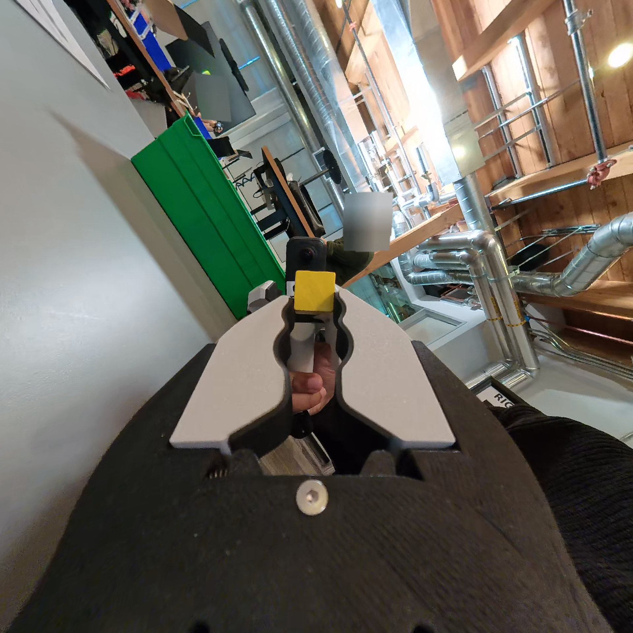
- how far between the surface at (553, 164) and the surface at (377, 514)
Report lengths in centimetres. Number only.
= 352.4
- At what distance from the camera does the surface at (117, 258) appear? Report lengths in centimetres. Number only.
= 21.1
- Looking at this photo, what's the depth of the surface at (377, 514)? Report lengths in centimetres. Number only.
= 4.7
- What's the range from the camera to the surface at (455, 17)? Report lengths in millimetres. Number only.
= 2575
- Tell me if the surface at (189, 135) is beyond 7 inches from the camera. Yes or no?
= Yes.
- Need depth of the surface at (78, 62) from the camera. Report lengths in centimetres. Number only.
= 38.8
